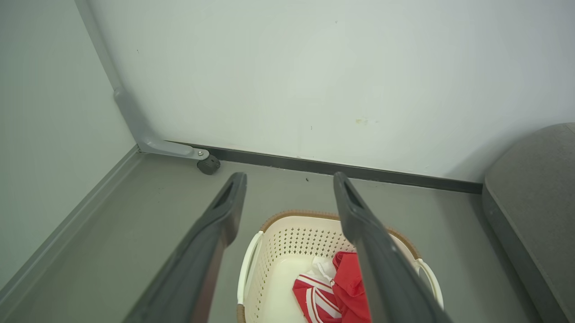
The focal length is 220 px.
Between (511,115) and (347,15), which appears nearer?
(347,15)

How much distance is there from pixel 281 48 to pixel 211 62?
173 mm

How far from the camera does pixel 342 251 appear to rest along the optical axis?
0.49 m

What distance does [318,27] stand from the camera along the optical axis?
1.442 feet

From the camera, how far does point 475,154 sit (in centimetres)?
60.9

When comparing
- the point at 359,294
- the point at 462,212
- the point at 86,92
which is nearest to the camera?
the point at 359,294

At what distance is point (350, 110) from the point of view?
0.56 m

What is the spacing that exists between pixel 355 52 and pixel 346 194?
1.529 feet

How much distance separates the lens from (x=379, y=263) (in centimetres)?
6.9

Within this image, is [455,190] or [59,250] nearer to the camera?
[59,250]

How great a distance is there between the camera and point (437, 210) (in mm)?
652

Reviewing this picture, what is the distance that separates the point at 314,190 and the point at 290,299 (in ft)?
1.02

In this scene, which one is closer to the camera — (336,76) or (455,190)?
(336,76)

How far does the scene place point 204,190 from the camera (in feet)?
2.08

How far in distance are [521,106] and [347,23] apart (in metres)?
0.47

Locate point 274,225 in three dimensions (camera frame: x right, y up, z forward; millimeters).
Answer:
(-29, -108, 426)

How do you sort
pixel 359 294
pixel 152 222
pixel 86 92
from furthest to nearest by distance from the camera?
pixel 152 222, pixel 86 92, pixel 359 294

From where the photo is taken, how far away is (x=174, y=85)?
0.56 metres

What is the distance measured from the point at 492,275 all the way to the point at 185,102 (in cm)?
92.3

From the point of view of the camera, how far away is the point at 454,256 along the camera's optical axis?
1.821 ft

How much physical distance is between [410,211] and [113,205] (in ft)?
2.77

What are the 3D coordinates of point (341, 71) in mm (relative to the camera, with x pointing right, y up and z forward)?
(118, 228, 495)

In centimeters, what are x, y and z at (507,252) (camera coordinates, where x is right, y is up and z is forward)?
(55.6, -21.1, 52.8)
